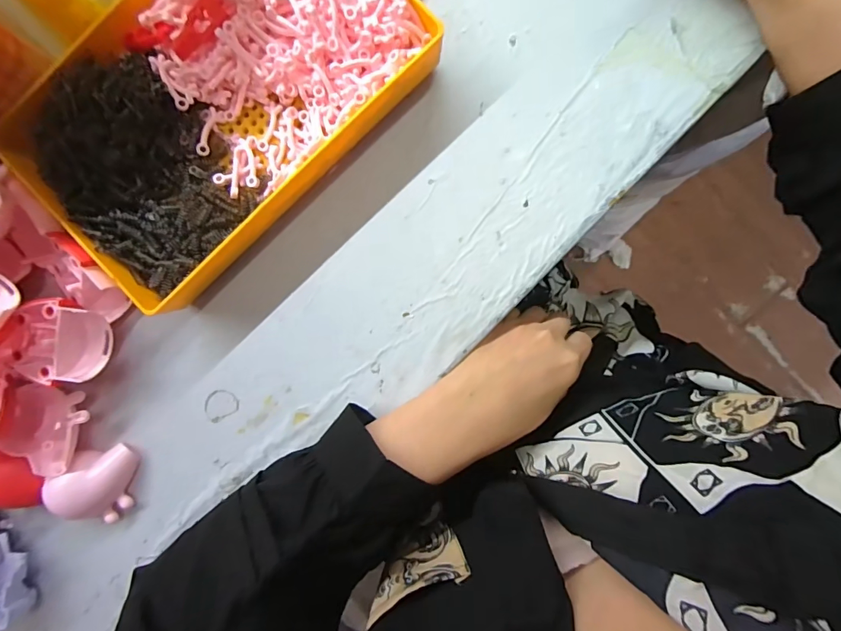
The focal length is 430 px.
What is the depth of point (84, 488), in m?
0.282
